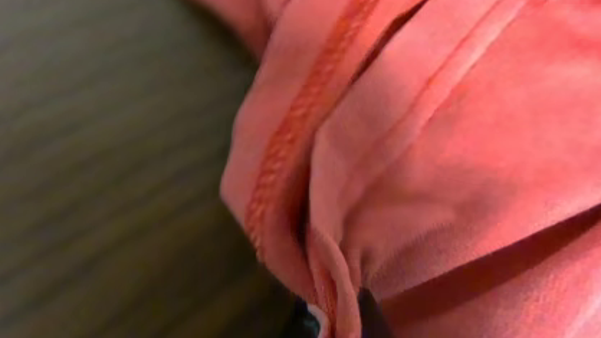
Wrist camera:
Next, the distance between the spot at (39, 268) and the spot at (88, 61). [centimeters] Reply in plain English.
It comes to 4 cm.
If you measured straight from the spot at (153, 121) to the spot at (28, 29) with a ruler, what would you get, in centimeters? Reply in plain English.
About 3 cm, straight-line.
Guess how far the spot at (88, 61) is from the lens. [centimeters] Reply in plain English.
The camera is 10 cm from the spot at (88, 61).
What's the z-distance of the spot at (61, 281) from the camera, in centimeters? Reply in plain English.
9 cm from the camera.
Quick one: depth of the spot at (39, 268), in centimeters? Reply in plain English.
I'd say 9 cm.
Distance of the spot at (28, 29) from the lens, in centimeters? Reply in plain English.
Looks like 10 cm.
